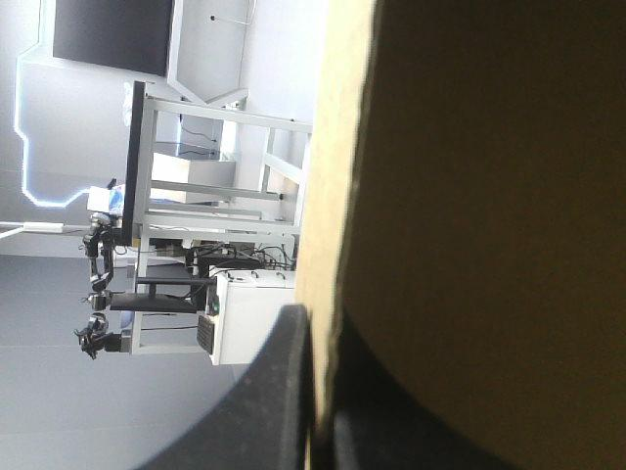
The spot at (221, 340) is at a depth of 99 inches.
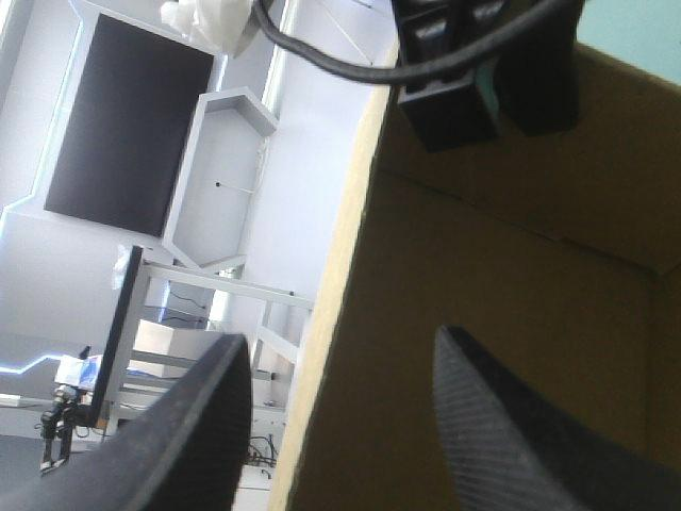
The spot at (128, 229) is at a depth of 181 inches.
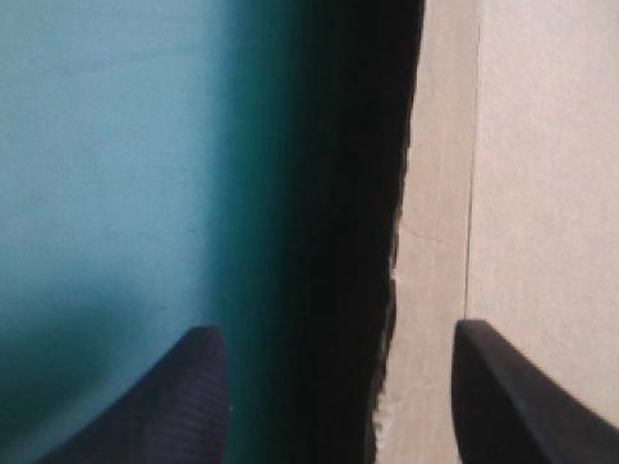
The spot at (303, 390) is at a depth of 7 inches.
